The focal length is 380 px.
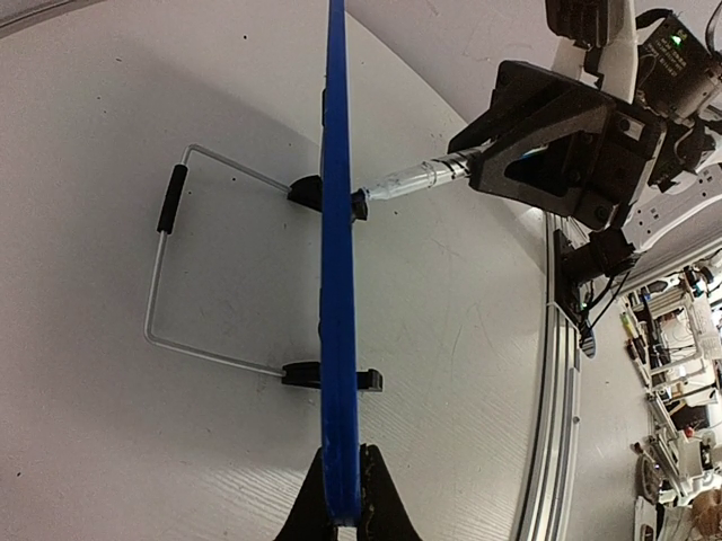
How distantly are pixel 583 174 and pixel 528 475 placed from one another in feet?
1.169

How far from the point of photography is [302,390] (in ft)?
0.857

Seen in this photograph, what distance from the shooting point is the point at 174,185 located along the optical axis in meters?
0.235

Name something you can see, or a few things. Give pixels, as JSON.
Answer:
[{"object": "wire stand", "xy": [173, 205]}]

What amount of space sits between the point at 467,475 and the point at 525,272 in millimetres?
333

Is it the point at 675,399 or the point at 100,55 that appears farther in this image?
the point at 675,399

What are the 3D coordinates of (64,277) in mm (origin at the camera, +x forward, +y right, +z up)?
(193, -179, -9)

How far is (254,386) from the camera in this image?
0.792 ft

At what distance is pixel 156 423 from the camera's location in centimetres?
19.4

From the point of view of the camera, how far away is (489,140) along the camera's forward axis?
0.160m

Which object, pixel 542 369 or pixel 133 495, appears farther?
pixel 542 369

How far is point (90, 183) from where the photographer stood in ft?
0.737

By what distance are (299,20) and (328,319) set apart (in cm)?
55.8

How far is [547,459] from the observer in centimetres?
38.3

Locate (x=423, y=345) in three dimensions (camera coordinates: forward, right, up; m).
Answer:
(0.351, 0.068, -0.077)

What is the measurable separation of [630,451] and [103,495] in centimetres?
82.6

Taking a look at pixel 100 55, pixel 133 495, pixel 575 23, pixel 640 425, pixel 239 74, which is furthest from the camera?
pixel 640 425

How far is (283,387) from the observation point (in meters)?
0.254
